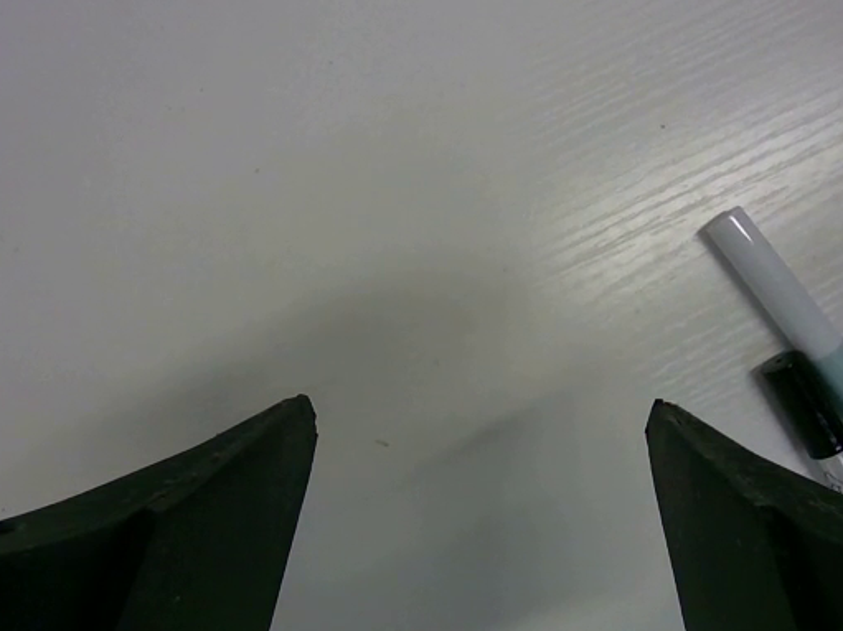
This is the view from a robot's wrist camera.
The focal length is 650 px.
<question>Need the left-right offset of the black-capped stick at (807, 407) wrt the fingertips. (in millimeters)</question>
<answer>right 103 millimeters</answer>
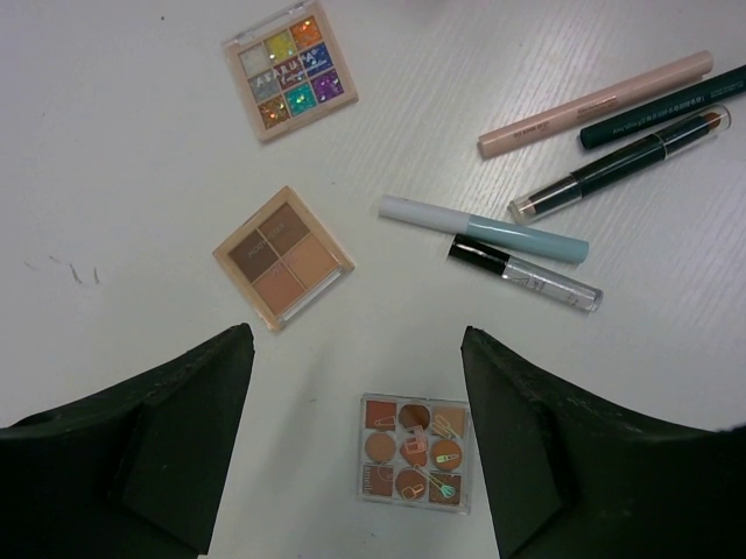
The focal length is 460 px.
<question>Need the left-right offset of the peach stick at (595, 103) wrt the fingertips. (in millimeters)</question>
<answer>right 132 millimeters</answer>
